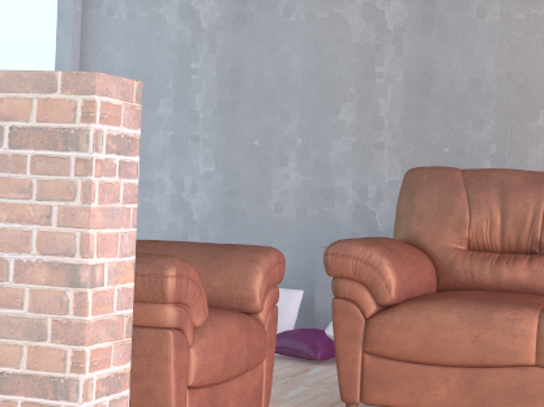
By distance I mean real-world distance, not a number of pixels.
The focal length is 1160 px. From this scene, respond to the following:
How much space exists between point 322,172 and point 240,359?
2498mm

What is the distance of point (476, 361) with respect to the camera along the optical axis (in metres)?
4.07

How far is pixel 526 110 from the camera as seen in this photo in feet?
18.8

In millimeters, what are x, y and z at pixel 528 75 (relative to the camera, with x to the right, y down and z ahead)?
(1292, -648, 5739)

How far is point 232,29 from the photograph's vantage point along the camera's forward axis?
6329 mm

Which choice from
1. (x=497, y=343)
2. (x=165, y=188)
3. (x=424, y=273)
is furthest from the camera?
(x=165, y=188)

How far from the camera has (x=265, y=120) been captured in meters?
6.26

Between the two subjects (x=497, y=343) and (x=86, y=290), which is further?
(x=497, y=343)

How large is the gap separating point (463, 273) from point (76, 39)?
294 cm

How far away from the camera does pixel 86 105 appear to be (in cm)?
247

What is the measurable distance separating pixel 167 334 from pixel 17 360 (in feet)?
2.76

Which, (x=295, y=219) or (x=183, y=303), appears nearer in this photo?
(x=183, y=303)

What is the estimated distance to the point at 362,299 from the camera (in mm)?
4235

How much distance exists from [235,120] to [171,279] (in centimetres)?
310

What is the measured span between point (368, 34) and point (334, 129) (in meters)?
0.53

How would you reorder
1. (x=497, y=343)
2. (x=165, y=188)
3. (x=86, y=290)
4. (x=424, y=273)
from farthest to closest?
(x=165, y=188) → (x=424, y=273) → (x=497, y=343) → (x=86, y=290)

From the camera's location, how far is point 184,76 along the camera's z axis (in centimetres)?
643

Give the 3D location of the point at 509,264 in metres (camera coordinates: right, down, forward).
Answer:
(0.97, 0.25, 4.64)

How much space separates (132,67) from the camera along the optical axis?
6549 millimetres

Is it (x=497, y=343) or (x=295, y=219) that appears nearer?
(x=497, y=343)

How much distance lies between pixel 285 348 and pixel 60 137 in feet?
10.8

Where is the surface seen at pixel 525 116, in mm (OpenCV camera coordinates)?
(1274, -439, 5746)

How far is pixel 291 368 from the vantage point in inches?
211
